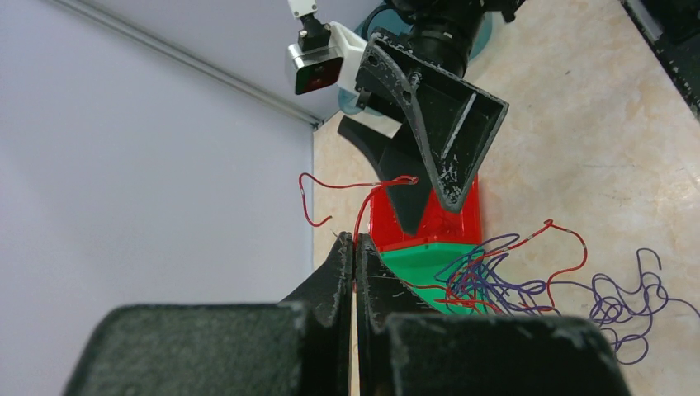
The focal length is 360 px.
[request] How much distance separates the camera from pixel (564, 217)?
1. 66.7 cm
2. 45.1 cm
[reply] 2
[request] What's the camera depth reading for pixel (498, 45)?
1. 95.8 cm
2. 60.9 cm
[reply] 2
[request] Which of these is closer to the viewer: pixel (551, 186) or pixel (185, 296)?
1. pixel (551, 186)
2. pixel (185, 296)
[reply] 1
[request] What's the camera depth reading for pixel (451, 145)?
1. 40.6 cm
2. 71.2 cm
3. 23.2 cm
[reply] 3
